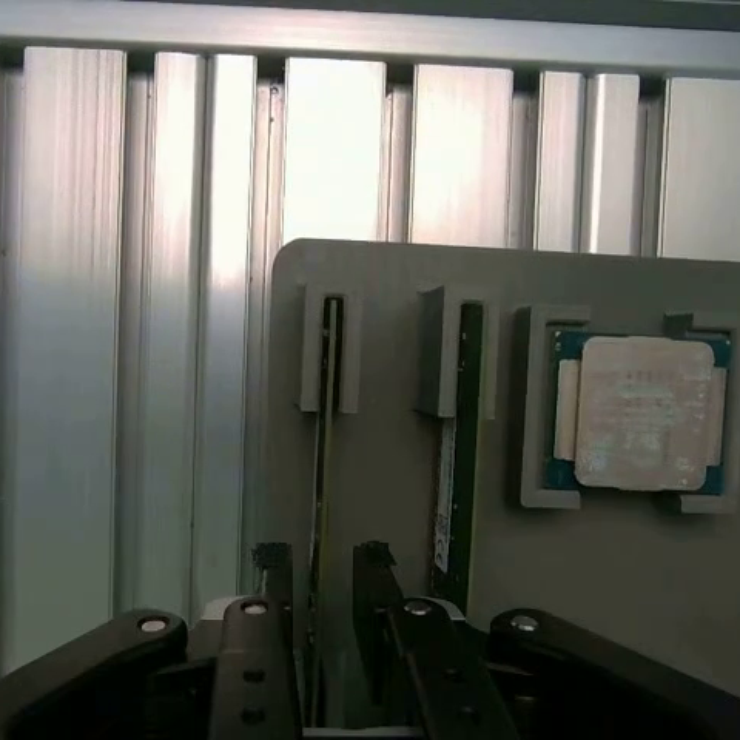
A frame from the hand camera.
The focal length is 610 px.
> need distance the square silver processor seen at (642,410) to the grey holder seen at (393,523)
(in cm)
The real-world distance between the square silver processor seen at (642,410) and the grey holder seen at (393,523) is approximately 7.7 centimeters.
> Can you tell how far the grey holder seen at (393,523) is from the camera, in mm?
The camera sees the grey holder seen at (393,523) at a depth of 181 millimeters.
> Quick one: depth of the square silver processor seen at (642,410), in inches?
From the lens, the square silver processor seen at (642,410) is about 6.7 inches away.
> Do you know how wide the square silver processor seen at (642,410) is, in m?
From the image, the width of the square silver processor seen at (642,410) is estimated at 0.040 meters.
